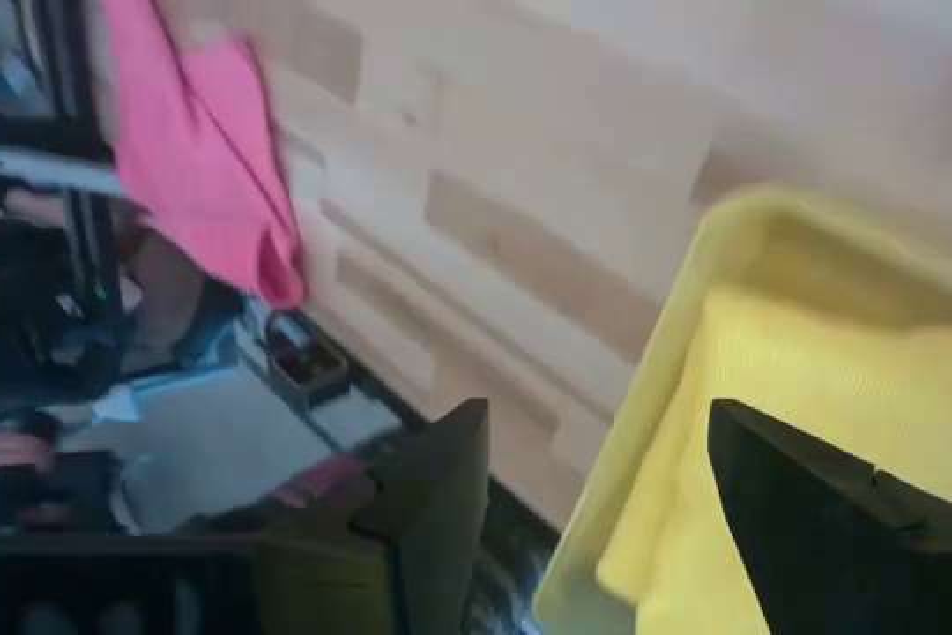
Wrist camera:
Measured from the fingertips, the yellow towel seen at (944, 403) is 6.0 inches away.
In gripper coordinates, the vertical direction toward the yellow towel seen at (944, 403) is down.
